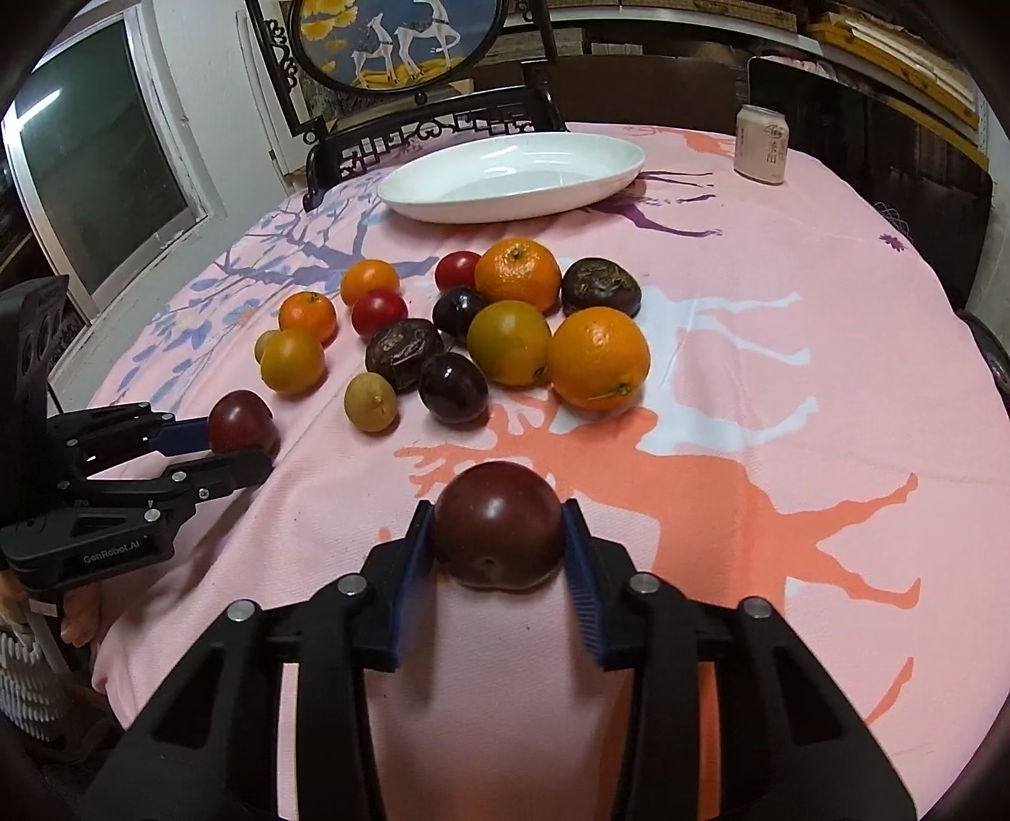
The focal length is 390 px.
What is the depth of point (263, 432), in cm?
16.7
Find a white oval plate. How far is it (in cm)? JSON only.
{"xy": [510, 178], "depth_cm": 35.0}
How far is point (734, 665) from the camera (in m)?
0.057
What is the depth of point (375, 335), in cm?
18.9
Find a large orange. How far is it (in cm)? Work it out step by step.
Location: (598, 354)
Edges: (599, 307), (599, 410)
Apparent span = 410 - 307 = 103 px
Actual span: about 3.9 cm
Distance from the camera = focal length * actual span / apparent span = 390 * 3.9 / 103 = 14.8 cm
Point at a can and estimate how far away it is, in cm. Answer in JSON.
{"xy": [762, 132], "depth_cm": 26.1}
